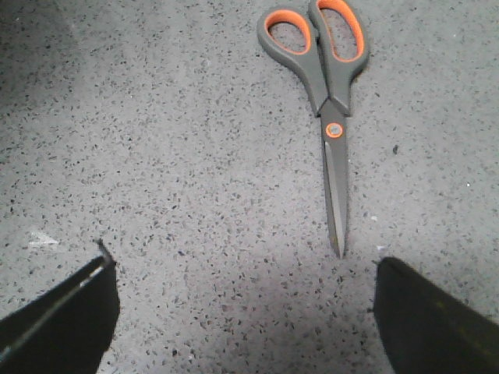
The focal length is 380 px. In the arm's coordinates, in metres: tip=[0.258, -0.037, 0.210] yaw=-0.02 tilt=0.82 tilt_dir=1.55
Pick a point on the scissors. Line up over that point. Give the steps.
Scissors: pixel (331, 117)
Spot straight below the gripper: (255, 320)
Gap right in the image ≈ 0.054 m
Gap up in the image ≈ 0.124 m
Image right, in the arm's axes = (cos(yaw), sin(yaw)) = (cos(-0.02), sin(-0.02)) = (1.000, -0.020)
Image up, in the arm's axes = (-sin(yaw), cos(yaw)) = (0.020, 1.000)
Move = gap right × image right + gap up × image up = 0.054 × (1.000, -0.020) + 0.124 × (0.020, 1.000) = (0.056, 0.123) m
New position = tip + move = (0.258, -0.037) + (0.056, 0.123) = (0.314, 0.086) m
Length of the move = √(0.056² + 0.123²) = 0.135 m
Lined up to begin with (within 0.02 m)? 0.135 ≥ 0.02, so no
